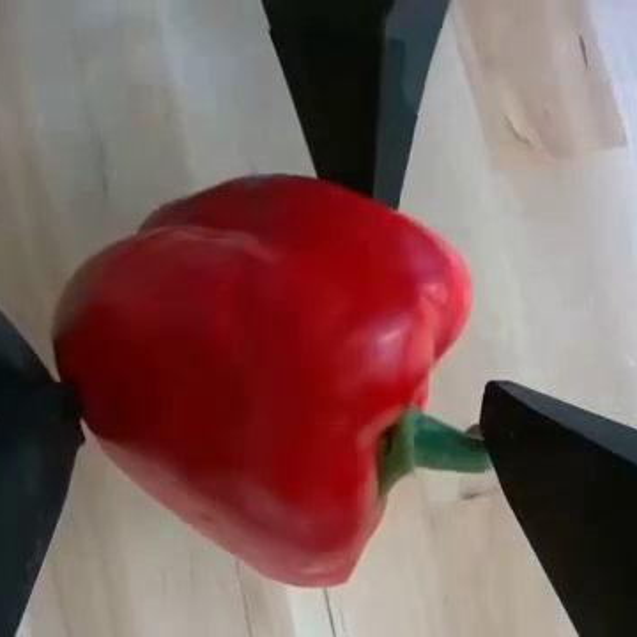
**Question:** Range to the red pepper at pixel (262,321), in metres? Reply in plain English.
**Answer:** Seen from the camera, the red pepper lies at a depth of 0.088 meters.

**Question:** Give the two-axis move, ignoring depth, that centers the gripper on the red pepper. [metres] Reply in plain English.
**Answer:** Aiming the tool tip at the red pepper without moving forward requires 0.008 meters to the left and 0.024 meters up.

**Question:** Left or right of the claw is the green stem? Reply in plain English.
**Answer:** Measured against the claw, the green stem lies right.

